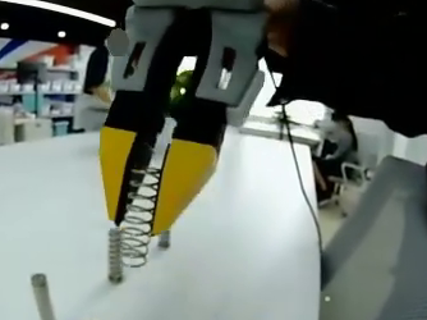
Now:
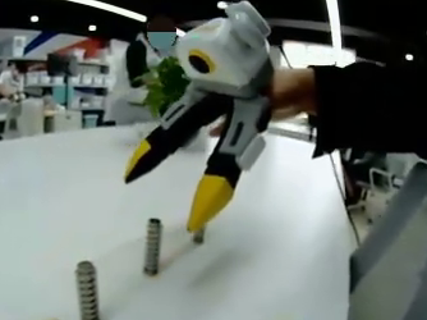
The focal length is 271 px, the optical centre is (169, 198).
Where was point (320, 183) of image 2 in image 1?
[289, 180]
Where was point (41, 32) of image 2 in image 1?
[11, 39]
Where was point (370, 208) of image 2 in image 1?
[343, 201]
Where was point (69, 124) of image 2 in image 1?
[39, 133]
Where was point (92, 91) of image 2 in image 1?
[62, 98]
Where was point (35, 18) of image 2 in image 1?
[5, 25]
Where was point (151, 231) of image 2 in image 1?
[113, 239]
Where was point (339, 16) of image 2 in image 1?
hidden
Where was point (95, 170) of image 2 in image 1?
[63, 179]
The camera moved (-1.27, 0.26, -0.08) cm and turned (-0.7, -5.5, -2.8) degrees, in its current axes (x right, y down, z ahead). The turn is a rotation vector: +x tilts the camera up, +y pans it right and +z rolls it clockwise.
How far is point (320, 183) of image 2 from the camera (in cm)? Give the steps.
Same point in image 1: (289, 180)
Lens distortion: too large to triangulate
Estimated depth ≈ 67.3 cm
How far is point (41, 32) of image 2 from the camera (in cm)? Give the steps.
Same point in image 1: (11, 39)
Lens distortion: too large to triangulate
Estimated depth ≈ 344.9 cm
